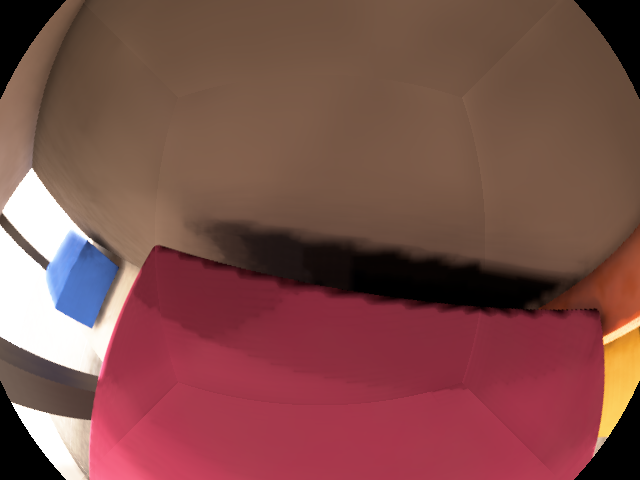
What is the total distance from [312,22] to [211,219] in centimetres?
13.5

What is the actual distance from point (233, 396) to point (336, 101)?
113 mm

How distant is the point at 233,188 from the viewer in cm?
10.6

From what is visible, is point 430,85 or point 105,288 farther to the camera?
point 105,288

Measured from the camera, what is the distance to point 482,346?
6.3 centimetres

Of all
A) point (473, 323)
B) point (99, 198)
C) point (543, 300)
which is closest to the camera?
point (473, 323)

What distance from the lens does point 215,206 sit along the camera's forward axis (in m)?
0.12

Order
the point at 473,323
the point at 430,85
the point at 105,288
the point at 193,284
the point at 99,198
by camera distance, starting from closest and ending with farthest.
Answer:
the point at 430,85
the point at 473,323
the point at 193,284
the point at 99,198
the point at 105,288

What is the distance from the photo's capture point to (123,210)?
174mm

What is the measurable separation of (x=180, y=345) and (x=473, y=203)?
146 millimetres

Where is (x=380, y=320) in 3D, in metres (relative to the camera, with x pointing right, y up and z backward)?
(0.024, -0.032, -0.077)

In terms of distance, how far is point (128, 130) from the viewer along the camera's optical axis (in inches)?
3.10

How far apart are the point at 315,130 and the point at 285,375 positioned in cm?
9.1

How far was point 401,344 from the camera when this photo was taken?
7.0 centimetres

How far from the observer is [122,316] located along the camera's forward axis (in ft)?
0.26

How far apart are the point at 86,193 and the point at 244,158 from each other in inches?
13.35

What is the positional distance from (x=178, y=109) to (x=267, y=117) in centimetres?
4.7

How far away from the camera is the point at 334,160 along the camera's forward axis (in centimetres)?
7.9

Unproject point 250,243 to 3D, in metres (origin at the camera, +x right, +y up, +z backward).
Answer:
(-0.052, -0.003, -0.151)

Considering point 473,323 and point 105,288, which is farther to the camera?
point 105,288

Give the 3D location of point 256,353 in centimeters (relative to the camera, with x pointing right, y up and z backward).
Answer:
(-2.5, -4.4, -7.2)

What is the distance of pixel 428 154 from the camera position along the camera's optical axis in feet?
0.21

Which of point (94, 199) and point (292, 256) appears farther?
point (94, 199)
